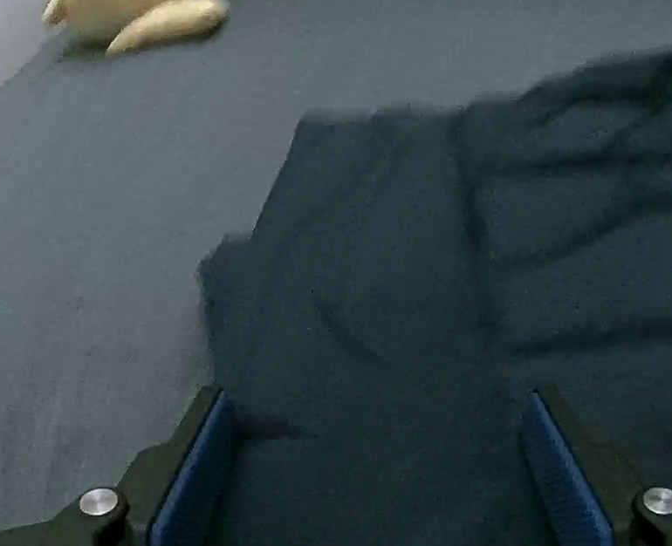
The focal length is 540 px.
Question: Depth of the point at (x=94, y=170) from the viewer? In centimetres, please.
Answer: Around 34.1 cm

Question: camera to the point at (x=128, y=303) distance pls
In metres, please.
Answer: Around 0.255 m

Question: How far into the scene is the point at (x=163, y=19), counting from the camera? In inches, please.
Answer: Around 18.1 in

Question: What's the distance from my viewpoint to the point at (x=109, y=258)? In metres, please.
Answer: Around 0.278 m

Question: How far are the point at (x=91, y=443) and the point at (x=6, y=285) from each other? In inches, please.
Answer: Around 5.3 in

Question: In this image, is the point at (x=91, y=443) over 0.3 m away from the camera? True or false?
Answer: False

